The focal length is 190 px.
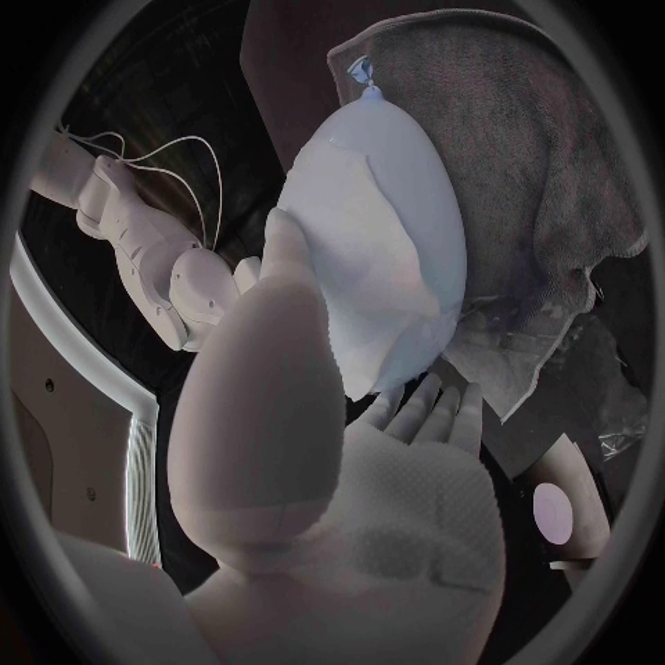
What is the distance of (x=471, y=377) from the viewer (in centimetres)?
20.5

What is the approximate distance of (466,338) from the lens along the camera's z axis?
0.620ft

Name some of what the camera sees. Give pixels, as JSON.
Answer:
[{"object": "cloth", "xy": [554, 182]}, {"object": "crumpled shiny packet", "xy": [554, 348]}, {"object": "white sheet mask", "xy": [365, 236]}, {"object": "balloon", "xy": [416, 182]}]
